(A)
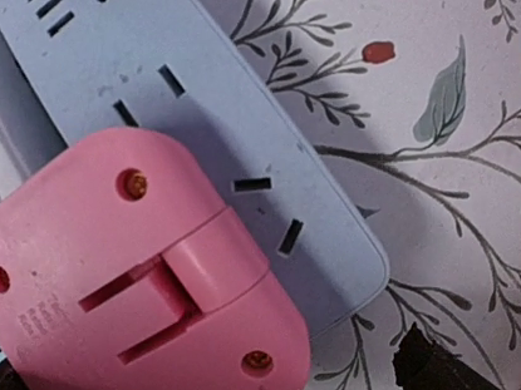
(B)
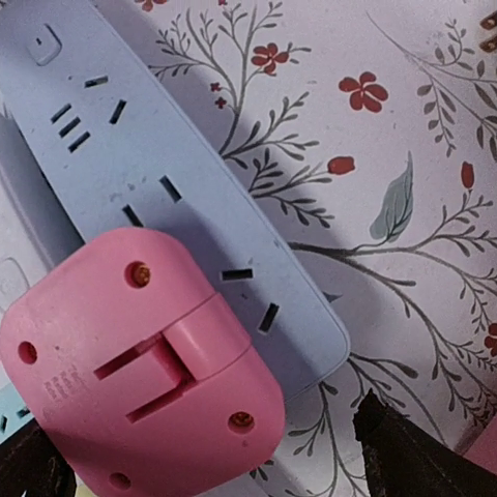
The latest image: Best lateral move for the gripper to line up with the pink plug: left.
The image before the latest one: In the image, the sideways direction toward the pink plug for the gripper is left.
